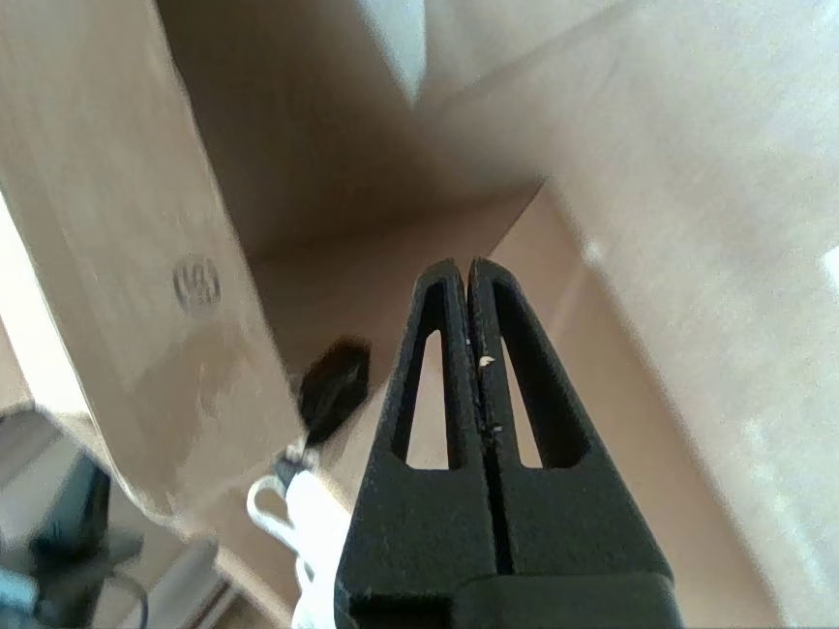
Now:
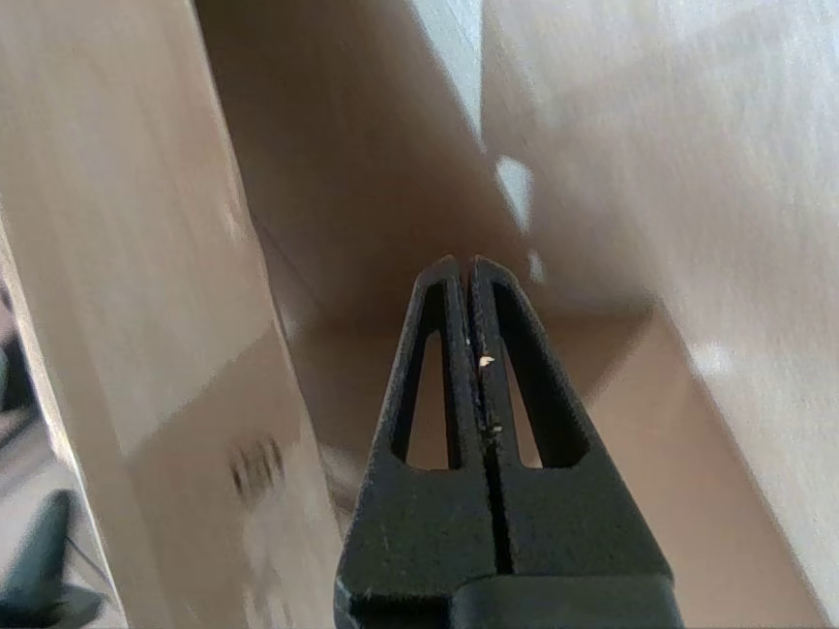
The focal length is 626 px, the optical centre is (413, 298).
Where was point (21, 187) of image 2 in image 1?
[61, 173]
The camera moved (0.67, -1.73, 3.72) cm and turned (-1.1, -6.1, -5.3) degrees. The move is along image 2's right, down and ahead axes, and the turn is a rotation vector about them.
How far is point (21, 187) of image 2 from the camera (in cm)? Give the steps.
Match in image 1: (61, 173)
Lens distortion: small
Corrected for the turn = (61, 173) rotated by (1.1, 6.1, 5.3) degrees = (155, 140)
Shift in x = 155 - 21 = 134 px
Pixels from centre = 155 - 413 = -258 px
Depth = (focal length × move right - pixels from centre × move ahead) / shift = (626 × 0.67 - (-258) × 3.72) / 134 = (419.42 - (-959.76)) / 134 = 1379.18 / 134 = 10.3 cm
